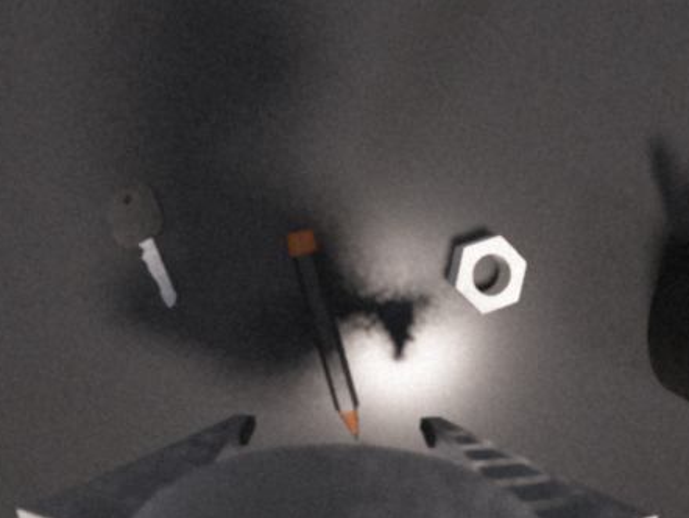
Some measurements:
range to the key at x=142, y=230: 6.5 inches.
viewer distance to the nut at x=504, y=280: 6.5 inches.
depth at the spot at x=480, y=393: 6.9 inches.
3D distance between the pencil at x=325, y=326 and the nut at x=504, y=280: 2.9 inches.
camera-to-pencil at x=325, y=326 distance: 6.4 inches.
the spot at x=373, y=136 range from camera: 6.6 inches.
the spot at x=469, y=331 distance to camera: 6.8 inches.
